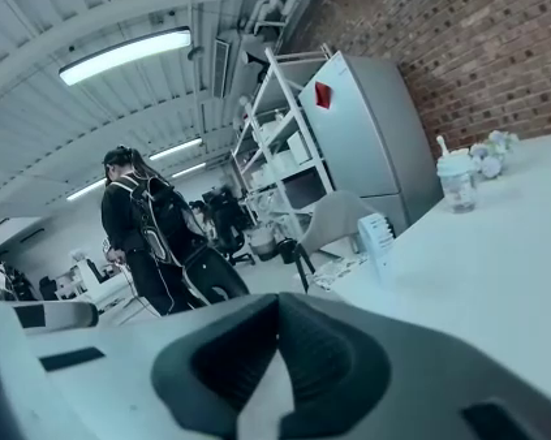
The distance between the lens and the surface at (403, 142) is 0.99 metres.
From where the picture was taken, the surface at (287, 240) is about 2.56 metres away.
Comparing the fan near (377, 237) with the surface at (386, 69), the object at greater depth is the surface at (386, 69).
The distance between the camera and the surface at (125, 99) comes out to 2.09 metres.
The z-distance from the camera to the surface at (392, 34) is 0.91 metres.
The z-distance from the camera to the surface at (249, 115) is 2.20 metres.
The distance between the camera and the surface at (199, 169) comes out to 4.36 metres.
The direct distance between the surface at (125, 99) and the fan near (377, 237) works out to 3.38 metres.
